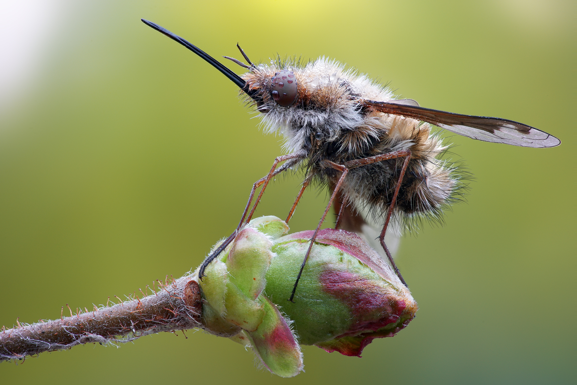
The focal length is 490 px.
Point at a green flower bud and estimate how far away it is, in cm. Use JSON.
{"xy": [321, 296], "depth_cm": 1.9}
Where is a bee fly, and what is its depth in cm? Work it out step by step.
Position in the image: (358, 143)
Opposite edges: (144, 22), (557, 143)
Size in pixels = √((557 - 144)² + (143 - 22)²) = 430 px
Physical size ≈ 2.0 cm
Distance = focal length × physical size / size in pixels = 490 × 2.0 / 430 = 2.3 cm
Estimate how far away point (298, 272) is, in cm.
1.9
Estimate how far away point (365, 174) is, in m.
0.023
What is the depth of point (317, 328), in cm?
1.9
